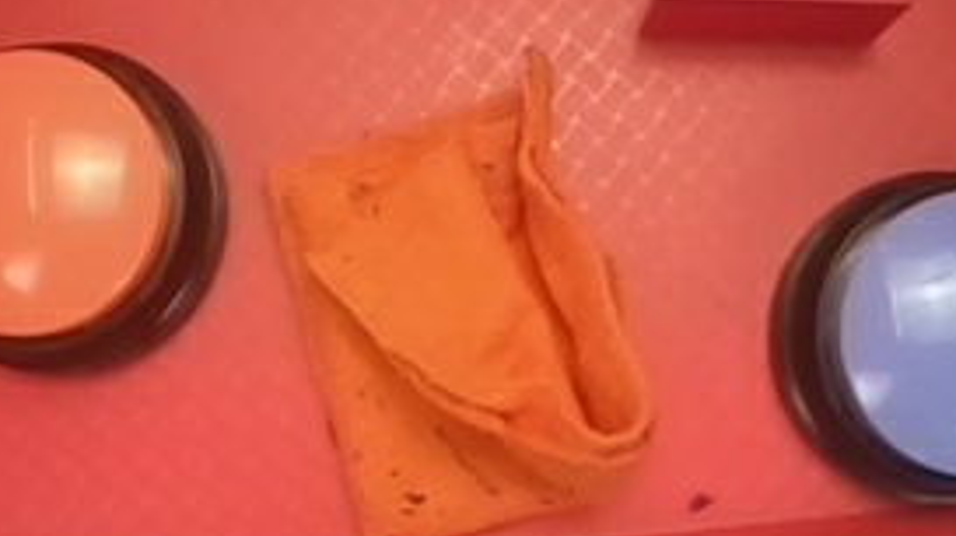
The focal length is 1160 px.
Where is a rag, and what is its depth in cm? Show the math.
Position in the image: (456, 324)
Opposite edges: (404, 132), (521, 521)
Size in the image = sqrt((521 - 404)^2 + (521 - 132)^2) = 406 px
True size ≈ 10.3 cm
Distance = focal length * true size / size in the image = 1160 * 10.3 / 406 = 29.4 cm
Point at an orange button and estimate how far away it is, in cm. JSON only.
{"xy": [43, 197], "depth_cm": 27.6}
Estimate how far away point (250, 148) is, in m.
0.31
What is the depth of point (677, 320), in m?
0.31
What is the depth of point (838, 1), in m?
0.29
